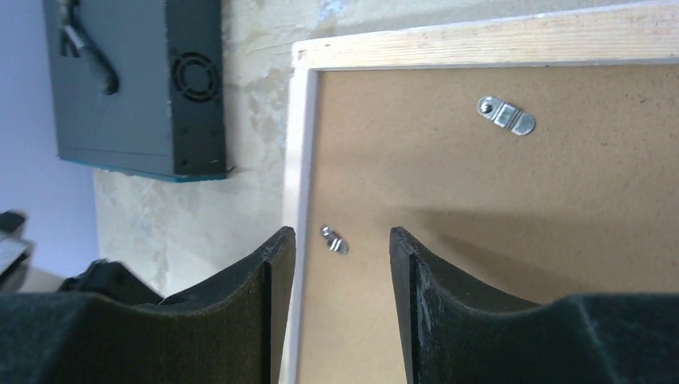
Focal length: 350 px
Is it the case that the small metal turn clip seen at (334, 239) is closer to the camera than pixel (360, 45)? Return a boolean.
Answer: false
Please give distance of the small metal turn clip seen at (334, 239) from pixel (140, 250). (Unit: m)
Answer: roughly 0.366m
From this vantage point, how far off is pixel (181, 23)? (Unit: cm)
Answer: roughly 25.0cm
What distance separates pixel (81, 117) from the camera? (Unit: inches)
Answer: roughly 16.7in
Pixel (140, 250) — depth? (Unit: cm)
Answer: roughly 45.5cm
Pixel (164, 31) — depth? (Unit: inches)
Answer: roughly 9.7in
